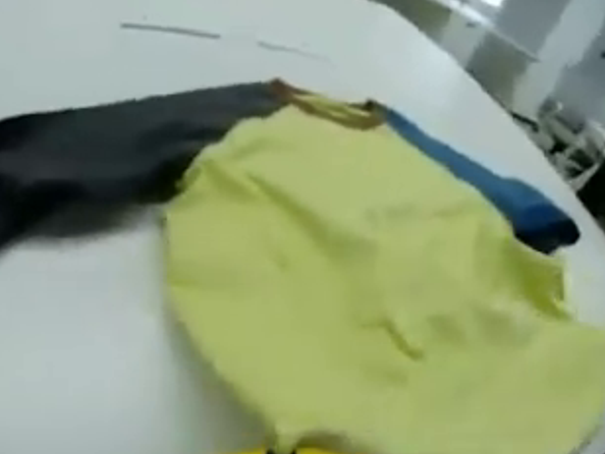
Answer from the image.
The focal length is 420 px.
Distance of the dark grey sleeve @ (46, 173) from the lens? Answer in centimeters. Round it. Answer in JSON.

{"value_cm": 21}

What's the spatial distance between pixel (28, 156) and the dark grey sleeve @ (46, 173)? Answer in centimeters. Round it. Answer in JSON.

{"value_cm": 4}

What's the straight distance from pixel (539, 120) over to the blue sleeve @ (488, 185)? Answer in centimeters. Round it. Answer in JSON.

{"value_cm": 332}

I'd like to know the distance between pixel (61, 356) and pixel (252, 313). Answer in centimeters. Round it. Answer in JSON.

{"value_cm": 10}

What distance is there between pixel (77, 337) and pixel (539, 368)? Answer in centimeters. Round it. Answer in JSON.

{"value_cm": 29}

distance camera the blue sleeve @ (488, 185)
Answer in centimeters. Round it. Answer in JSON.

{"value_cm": 45}

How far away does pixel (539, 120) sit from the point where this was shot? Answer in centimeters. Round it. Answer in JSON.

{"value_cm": 308}

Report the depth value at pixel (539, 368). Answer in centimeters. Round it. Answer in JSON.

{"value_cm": 25}

